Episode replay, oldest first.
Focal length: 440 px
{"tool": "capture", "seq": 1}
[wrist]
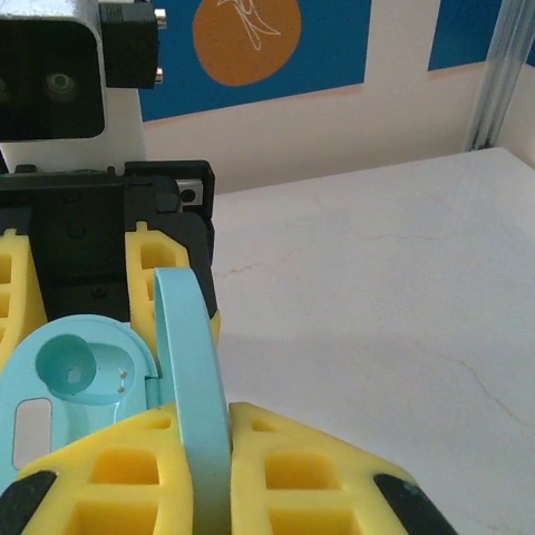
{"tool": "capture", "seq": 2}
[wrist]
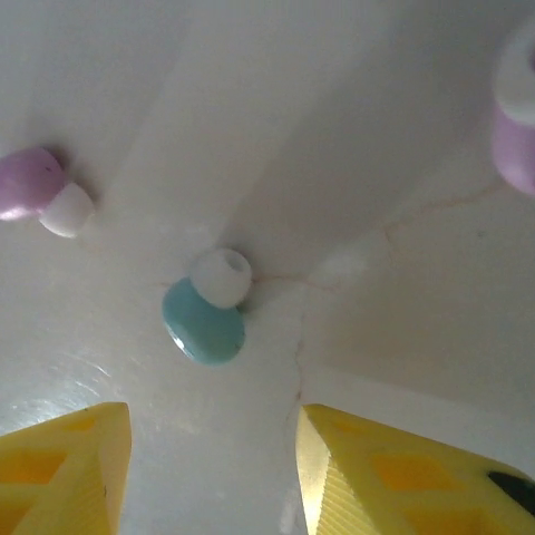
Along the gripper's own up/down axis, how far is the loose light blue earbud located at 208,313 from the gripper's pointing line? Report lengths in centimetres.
Up by 2.1 centimetres

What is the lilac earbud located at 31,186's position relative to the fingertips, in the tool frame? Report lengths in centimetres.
Left by 3.9 centimetres, up by 4.6 centimetres, forward by 2.3 centimetres

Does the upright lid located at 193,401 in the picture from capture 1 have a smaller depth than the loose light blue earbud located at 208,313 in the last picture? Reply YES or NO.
YES

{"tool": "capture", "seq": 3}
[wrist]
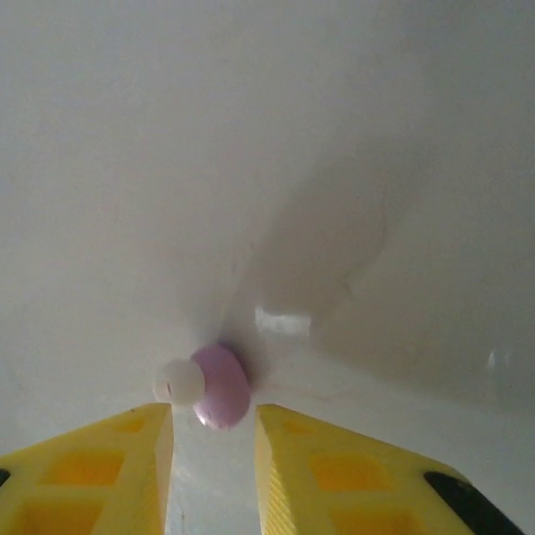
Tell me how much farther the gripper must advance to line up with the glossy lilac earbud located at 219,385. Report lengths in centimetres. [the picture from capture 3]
1.2 centimetres

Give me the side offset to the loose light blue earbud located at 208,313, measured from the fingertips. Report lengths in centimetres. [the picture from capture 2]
Left by 0.1 centimetres

